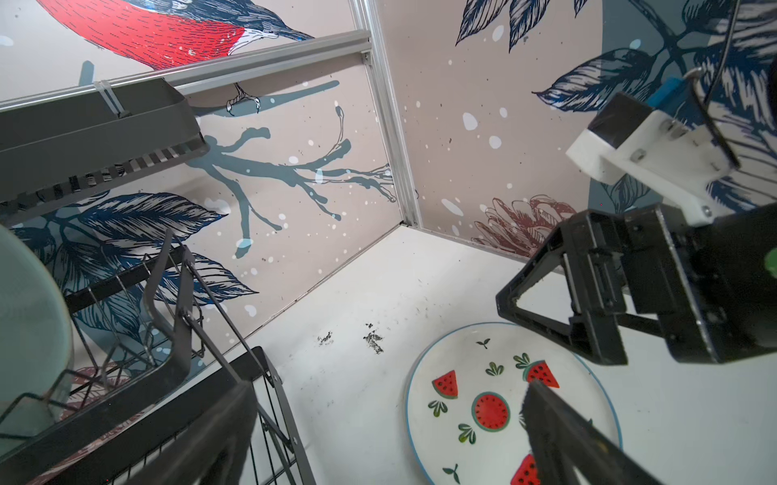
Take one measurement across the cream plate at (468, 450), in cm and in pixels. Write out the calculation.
True span: about 21.0 cm
Edges: (410, 442), (586, 366)
Span in pixels = sqrt((586 - 410)^2 + (442 - 366)^2) = 192 px
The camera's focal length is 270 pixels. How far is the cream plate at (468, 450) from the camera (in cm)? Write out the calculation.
Depth = focal length * true span / span in pixels = 270 * 21.0 / 192 = 29.5 cm
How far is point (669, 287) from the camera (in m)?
0.12
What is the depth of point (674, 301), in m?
0.12
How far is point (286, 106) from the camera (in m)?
0.54
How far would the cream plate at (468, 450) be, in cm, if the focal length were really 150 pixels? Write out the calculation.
Depth = focal length * true span / span in pixels = 150 * 21.0 / 192 = 16.4 cm
